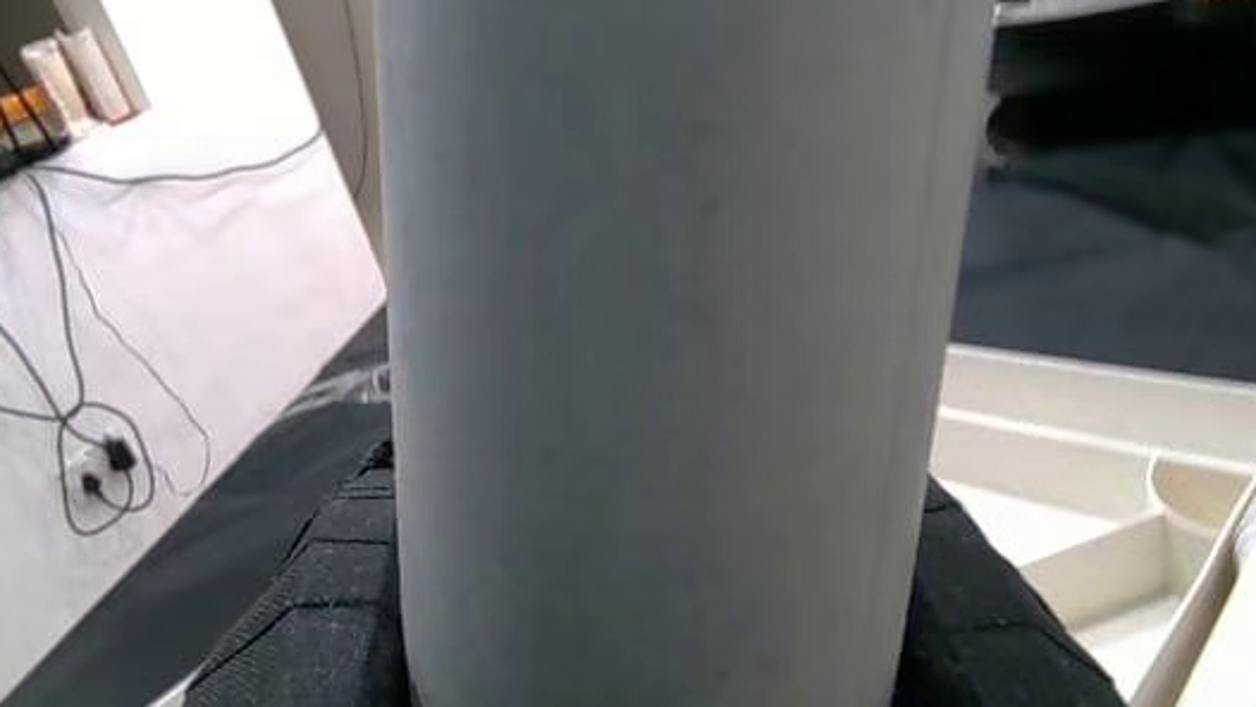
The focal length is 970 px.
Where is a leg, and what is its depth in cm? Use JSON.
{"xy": [681, 271], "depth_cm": 5.3}
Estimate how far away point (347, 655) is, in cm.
6.4
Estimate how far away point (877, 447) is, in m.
0.058
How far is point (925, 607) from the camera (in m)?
0.068
